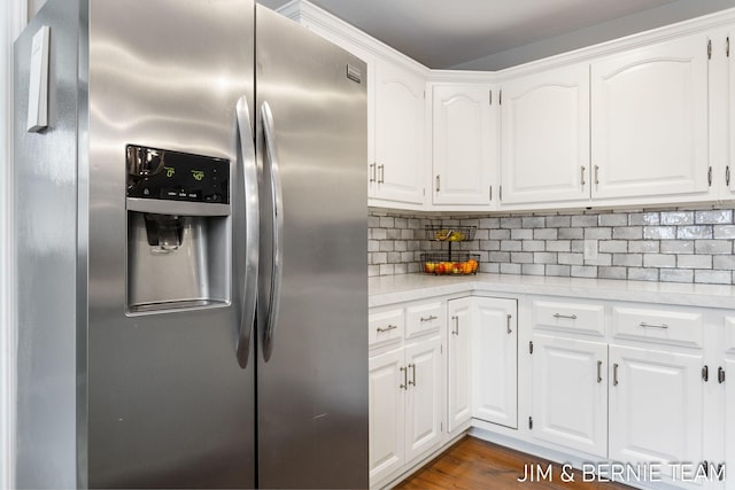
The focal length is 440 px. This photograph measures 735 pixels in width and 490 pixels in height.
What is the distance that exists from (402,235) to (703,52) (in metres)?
1.86

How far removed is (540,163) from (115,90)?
231 cm

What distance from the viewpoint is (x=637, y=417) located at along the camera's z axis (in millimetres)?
2035

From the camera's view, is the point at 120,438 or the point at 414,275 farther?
the point at 414,275

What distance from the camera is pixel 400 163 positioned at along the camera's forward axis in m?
2.45

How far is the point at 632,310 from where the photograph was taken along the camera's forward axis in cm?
206

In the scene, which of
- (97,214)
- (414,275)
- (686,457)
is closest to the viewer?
(97,214)

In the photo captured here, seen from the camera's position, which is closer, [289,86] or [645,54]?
[289,86]

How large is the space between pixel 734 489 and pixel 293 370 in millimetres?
1924

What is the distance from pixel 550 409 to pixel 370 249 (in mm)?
1326

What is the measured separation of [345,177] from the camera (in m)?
1.40

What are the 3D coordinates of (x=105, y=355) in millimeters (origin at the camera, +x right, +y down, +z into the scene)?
(-506, 213, 853)

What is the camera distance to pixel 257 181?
1097 mm

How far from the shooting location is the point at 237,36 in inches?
42.6

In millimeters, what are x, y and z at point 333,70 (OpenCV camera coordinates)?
(-104, -538, 1363)

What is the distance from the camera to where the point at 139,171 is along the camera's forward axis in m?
0.90

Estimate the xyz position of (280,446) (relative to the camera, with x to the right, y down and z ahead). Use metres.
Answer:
(-0.23, 0.54, 1.18)

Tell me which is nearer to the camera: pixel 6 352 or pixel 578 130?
pixel 6 352

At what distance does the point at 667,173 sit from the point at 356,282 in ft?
5.84

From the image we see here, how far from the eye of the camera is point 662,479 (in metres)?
1.97

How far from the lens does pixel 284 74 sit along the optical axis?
1.19 meters

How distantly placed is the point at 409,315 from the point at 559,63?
169 centimetres

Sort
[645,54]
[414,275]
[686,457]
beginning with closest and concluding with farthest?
[686,457], [645,54], [414,275]
